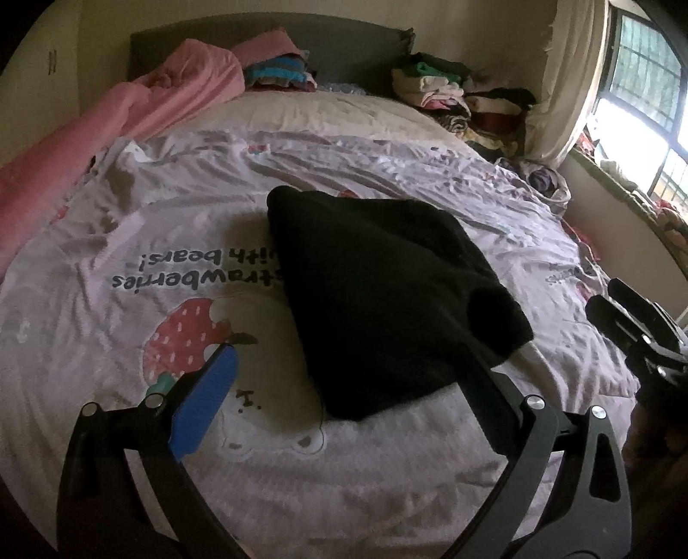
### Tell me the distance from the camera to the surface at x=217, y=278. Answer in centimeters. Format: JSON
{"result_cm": 23.5}

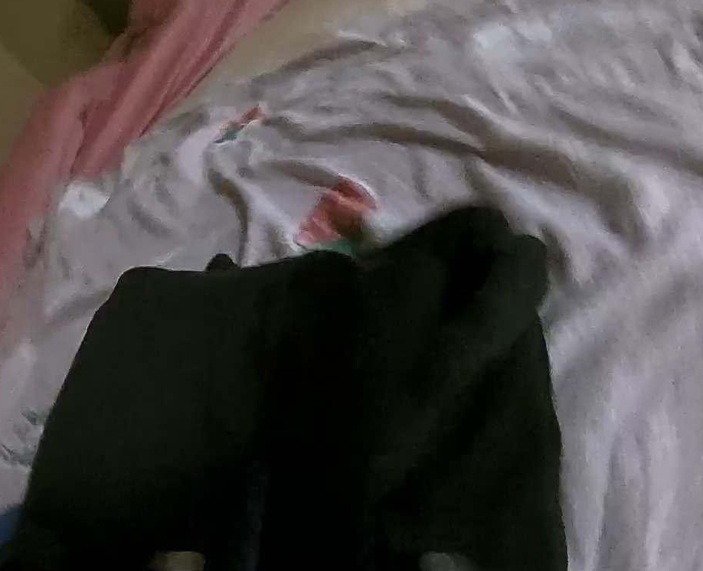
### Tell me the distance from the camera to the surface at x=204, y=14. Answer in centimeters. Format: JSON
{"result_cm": 90.5}

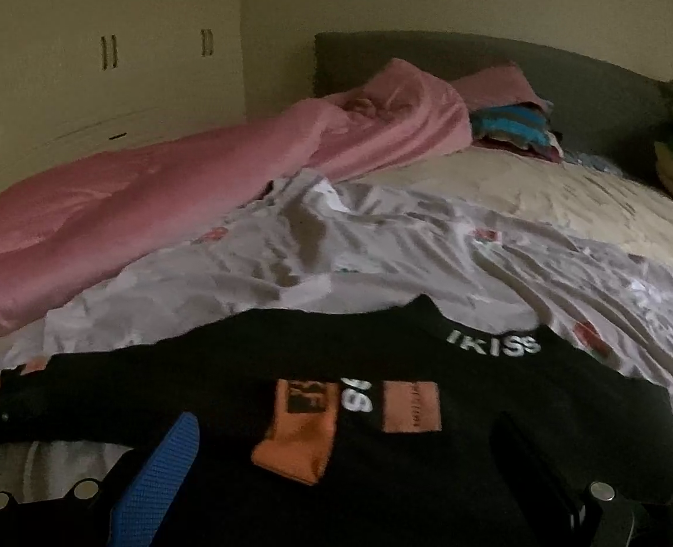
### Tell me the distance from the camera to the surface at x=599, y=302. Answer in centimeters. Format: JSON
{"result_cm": 36.5}

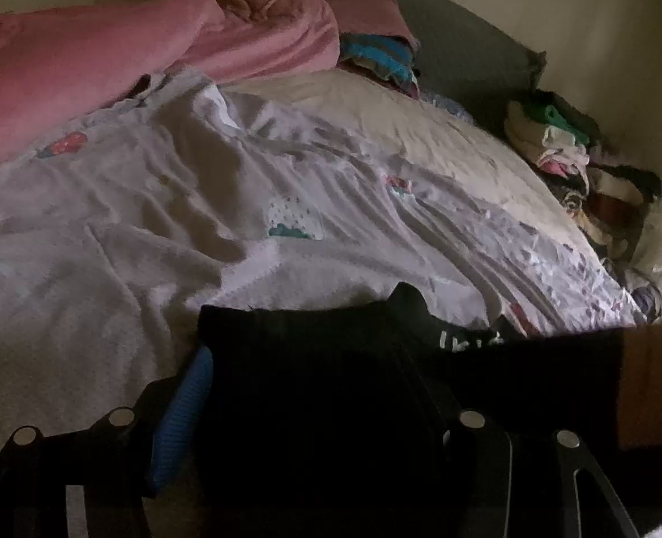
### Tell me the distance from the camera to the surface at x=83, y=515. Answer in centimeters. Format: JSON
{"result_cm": 9.7}

